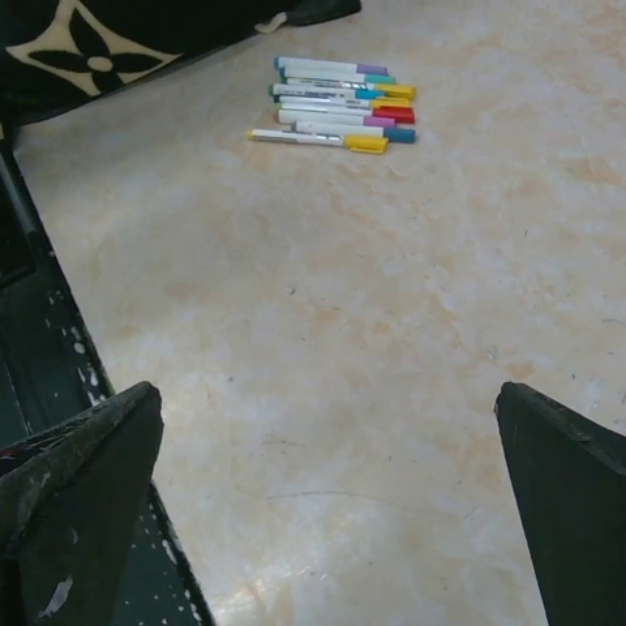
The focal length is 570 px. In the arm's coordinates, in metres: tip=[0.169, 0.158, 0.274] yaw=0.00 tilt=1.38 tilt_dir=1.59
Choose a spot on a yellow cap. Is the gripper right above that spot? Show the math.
Yellow cap: at (361, 144)
Going straight down, the gripper lands at: (371, 537)
Offset right in the image ≈ -0.002 m
Offset up in the image ≈ 0.350 m
Image right, in the arm's axes = (cos(yaw), sin(yaw)) = (cos(0.00), sin(0.00)) = (1.000, 0.000)
Image up, in the arm's axes = (-sin(yaw), cos(yaw)) = (0.000, 1.000)
Move = offset right × image right + offset up × image up = -0.002 × (1.000, 0.000) + 0.350 × (0.000, 1.000) = (-0.002, 0.350) m
Goal = tip + move = (0.169, 0.158) + (-0.002, 0.350) = (0.167, 0.508) m
Distance to move = √((-0.002)² + 0.350²) = 0.350 m
Lined up (within 0.02 m)? 0.350 ≥ 0.02, so no
